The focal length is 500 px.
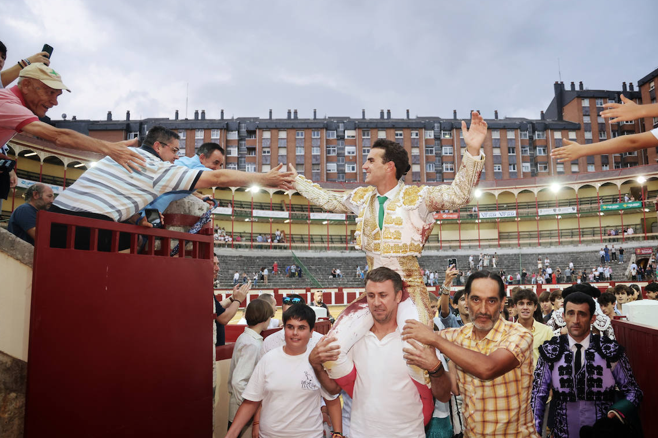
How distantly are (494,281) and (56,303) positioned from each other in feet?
7.83

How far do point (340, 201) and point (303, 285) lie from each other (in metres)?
28.0

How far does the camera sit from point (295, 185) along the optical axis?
3826 millimetres

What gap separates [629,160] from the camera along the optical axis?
5012 centimetres

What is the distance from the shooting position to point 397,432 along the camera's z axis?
2.58m

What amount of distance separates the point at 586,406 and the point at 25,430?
348 centimetres

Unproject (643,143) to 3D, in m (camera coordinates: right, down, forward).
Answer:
(1.59, -0.38, 2.47)

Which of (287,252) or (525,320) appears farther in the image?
(287,252)

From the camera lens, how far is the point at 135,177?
125 inches

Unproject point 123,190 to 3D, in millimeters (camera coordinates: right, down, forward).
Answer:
(-1258, -174, 3140)

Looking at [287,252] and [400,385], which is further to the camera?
[287,252]

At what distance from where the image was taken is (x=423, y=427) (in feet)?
8.72

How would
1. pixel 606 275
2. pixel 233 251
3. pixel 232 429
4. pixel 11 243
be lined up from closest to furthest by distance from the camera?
pixel 11 243
pixel 232 429
pixel 606 275
pixel 233 251

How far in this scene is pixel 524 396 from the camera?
287cm

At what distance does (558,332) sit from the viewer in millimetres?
5214

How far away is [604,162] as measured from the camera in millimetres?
50298

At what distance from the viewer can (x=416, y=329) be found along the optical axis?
2342 millimetres

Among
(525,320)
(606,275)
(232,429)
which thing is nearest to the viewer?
(232,429)

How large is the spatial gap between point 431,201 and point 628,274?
28.0 metres

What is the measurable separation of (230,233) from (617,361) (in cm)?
3740

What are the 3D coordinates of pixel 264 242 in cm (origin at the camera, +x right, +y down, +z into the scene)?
(-483, 178, 3831)

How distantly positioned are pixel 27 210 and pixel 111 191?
649 mm

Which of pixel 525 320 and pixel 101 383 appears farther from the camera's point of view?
pixel 525 320
